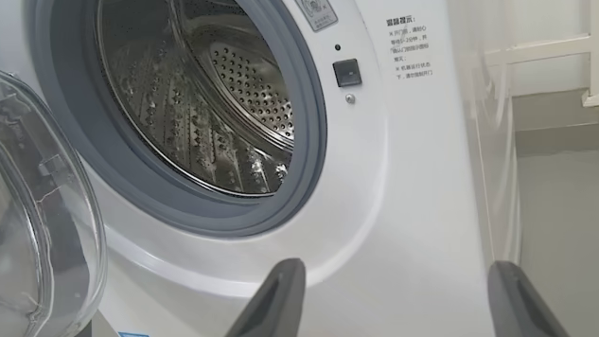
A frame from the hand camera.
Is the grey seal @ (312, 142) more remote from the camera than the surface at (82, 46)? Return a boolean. False
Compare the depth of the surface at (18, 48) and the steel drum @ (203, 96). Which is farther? steel drum @ (203, 96)
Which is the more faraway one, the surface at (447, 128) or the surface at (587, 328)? surface at (587, 328)
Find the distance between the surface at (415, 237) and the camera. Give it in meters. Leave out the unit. 0.427
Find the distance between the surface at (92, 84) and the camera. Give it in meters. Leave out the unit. 0.580
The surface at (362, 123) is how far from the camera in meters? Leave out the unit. 0.413
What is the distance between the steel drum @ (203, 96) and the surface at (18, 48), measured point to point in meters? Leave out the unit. 0.275
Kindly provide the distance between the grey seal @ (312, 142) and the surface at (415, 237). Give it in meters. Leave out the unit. 0.132
